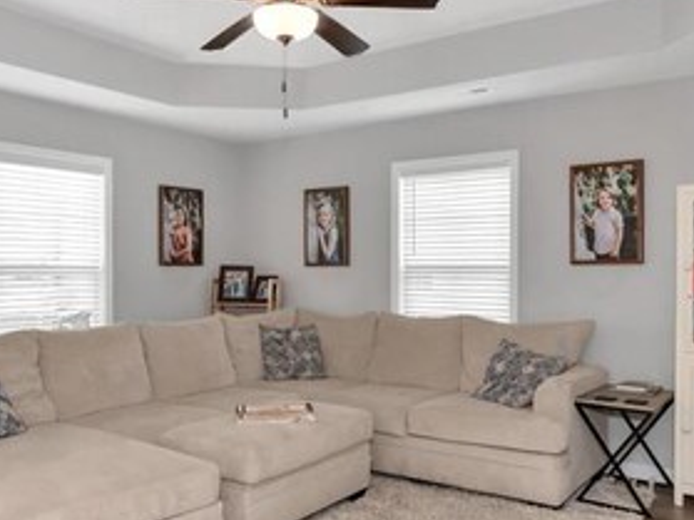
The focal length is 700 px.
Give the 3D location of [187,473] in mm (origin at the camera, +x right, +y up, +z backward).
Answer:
(-657, -885, -2816)

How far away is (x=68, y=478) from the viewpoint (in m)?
2.58

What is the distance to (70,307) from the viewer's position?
5.03 metres

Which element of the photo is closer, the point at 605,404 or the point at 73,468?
the point at 73,468

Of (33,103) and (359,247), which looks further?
(359,247)

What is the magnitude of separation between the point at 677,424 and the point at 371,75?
291 cm

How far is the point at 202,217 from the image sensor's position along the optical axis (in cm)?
599

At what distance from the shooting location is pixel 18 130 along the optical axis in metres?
4.70

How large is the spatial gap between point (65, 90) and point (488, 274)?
3.13 meters

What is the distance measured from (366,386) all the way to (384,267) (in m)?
1.13

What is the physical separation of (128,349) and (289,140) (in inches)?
104

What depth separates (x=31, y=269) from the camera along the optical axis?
4.80 m

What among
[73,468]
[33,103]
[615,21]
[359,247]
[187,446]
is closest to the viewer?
[73,468]

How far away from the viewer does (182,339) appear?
454 cm

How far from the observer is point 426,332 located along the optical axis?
4.89 m

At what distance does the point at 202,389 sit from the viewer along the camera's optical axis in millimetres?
4511

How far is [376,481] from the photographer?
4237mm

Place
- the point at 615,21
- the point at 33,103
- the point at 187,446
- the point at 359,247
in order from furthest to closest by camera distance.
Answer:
1. the point at 359,247
2. the point at 33,103
3. the point at 615,21
4. the point at 187,446

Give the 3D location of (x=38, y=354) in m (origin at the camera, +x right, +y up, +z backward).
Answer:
(-1.67, -0.52, -3.74)

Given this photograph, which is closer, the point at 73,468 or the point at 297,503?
the point at 73,468

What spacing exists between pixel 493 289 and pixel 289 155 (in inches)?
85.7

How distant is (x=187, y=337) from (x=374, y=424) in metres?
1.36

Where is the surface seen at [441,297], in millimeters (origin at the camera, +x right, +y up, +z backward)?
(714, -297, -5318)
